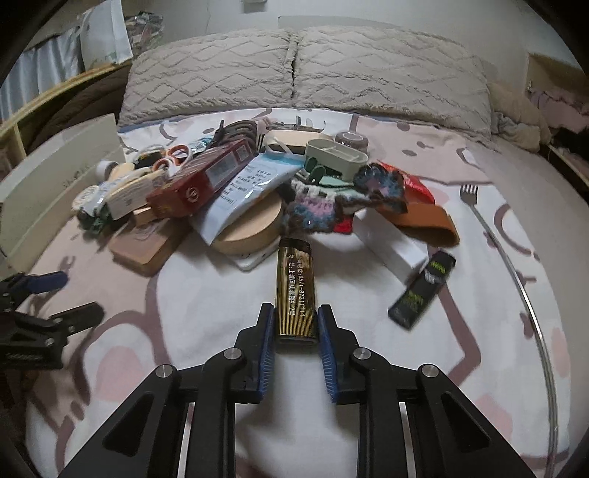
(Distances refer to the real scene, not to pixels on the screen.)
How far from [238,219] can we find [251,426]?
0.132 m

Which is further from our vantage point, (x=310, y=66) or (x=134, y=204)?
(x=310, y=66)

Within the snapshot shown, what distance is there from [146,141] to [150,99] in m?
0.323

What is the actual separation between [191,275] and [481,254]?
0.797 ft

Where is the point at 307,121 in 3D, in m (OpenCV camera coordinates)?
(0.018, -0.208, 0.315)

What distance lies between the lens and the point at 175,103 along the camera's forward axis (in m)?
0.527

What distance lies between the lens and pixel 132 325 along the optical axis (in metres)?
0.120

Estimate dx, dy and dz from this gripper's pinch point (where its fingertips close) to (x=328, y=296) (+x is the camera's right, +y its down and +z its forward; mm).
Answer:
(19, -9, 12)

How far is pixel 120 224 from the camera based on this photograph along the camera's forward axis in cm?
19.7

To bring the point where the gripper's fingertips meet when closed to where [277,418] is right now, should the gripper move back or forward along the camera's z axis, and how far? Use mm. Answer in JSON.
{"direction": "back", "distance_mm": 39}

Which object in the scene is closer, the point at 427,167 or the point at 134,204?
the point at 134,204

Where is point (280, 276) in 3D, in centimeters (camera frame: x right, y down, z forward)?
(-1.0, 1.4, 13.4)

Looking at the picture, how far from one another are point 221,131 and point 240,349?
0.758 ft

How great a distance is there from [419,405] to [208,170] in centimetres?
18.3

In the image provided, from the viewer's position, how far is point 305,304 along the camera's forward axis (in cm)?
12.0

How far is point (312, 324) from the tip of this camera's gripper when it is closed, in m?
0.017

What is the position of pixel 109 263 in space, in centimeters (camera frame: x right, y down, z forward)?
(-17.6, 1.0, 16.0)

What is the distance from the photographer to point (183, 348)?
0.115m

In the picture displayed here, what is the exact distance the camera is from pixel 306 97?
534mm

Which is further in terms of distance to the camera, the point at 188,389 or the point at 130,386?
the point at 130,386

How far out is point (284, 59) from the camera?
1.704ft

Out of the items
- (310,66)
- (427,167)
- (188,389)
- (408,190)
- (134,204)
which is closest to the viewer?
(188,389)

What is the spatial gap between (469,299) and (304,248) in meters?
0.128

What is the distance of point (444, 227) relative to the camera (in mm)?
161

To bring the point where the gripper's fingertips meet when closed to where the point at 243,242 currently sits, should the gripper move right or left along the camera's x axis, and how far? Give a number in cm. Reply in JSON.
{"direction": "left", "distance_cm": 3.7}

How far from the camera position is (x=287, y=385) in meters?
0.103

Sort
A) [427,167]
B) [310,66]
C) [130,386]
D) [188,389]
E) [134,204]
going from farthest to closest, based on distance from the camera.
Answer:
[310,66] > [427,167] > [134,204] > [130,386] > [188,389]
